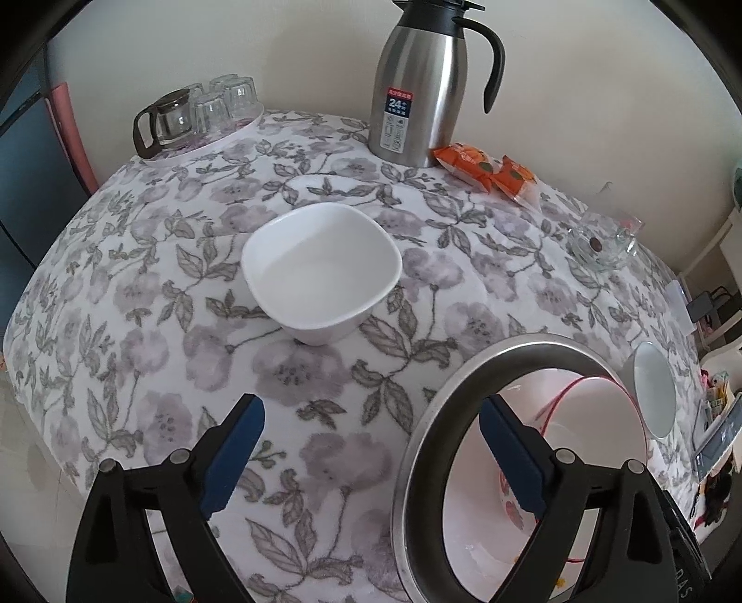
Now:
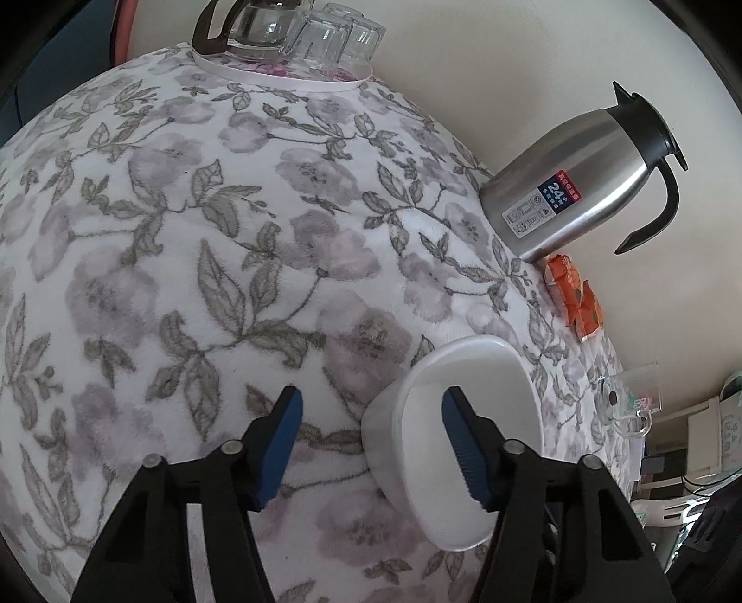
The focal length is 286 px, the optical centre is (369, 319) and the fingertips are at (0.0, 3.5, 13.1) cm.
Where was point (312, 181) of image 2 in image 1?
[232, 194]
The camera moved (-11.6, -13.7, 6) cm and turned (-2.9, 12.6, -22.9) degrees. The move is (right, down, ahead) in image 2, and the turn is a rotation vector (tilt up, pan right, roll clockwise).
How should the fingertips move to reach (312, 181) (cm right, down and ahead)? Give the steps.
In image 1: (232, 194)
Lens distortion: too large to triangulate
Estimated depth ~ 20.7 cm
Right of the camera ~ -4.6 cm
Down from the camera ~ -11.0 cm
From the fingertips = (right, down, depth) - fingertips = (-4.6, -11.0, 20.7) - (0.0, 3.5, 13.1) = (-4.6, -14.5, 7.6) cm
Between the fingers? no
